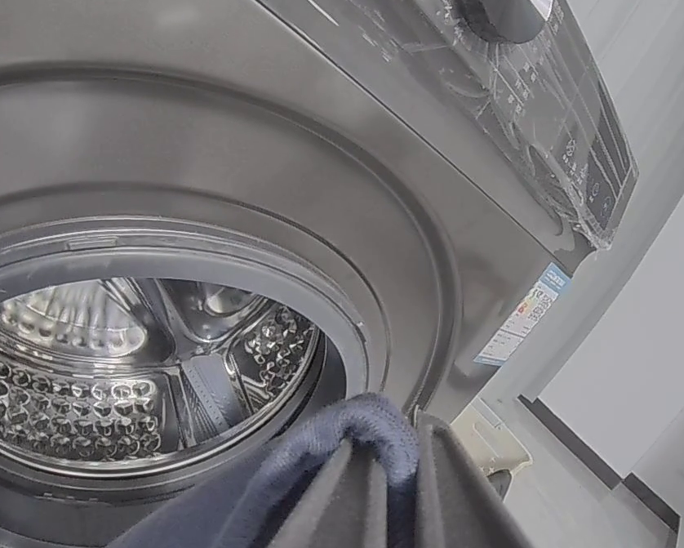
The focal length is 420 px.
**In terms of depth, which comes first from the camera: the surface at (78, 373) or the surface at (388, 269)?
(A) the surface at (388, 269) (B) the surface at (78, 373)**
A

**closest to cam between the surface at (103, 237) and the surface at (365, 354)?
(A) the surface at (103, 237) (B) the surface at (365, 354)**
A

**does the camera sit more than 60 inches from the surface at (548, 382)
(A) No (B) Yes**
B

